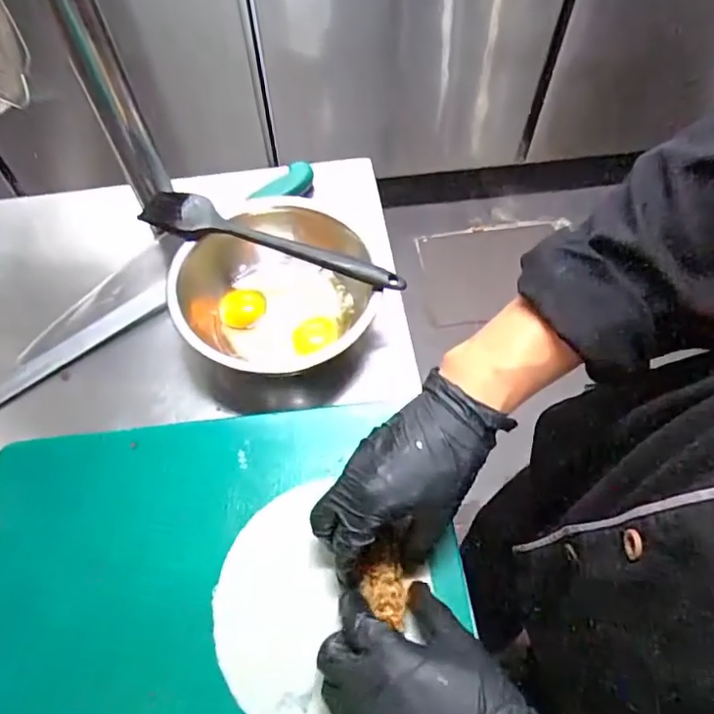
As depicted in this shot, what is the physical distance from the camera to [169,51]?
1687mm

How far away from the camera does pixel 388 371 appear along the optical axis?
1.683 feet

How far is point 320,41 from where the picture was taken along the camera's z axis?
58.67 inches

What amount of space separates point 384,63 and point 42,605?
62.13 inches

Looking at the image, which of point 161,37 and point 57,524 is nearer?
point 57,524

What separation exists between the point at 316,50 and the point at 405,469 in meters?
1.472

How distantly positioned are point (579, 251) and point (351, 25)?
1376mm

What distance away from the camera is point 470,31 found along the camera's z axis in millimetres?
1269

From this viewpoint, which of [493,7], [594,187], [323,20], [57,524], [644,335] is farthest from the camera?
[594,187]

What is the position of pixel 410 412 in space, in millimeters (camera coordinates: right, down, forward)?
(35, 36, 372)

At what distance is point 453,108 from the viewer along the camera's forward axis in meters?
1.471

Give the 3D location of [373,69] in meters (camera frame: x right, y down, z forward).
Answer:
(0.046, -0.813, 1.615)

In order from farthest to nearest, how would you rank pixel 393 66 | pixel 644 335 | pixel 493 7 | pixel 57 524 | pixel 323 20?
pixel 393 66
pixel 323 20
pixel 493 7
pixel 57 524
pixel 644 335

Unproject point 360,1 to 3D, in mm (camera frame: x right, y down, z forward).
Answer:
(8, -859, 1377)

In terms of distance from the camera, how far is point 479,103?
1.471m

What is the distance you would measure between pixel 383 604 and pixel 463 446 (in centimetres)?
12.2

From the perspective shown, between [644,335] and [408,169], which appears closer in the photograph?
[644,335]

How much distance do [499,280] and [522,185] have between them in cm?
29.8

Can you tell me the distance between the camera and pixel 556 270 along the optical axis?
1.119ft

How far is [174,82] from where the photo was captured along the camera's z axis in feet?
5.969

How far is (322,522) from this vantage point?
378 mm

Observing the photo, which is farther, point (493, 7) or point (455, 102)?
point (455, 102)

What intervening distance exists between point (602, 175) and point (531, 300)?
1.687m
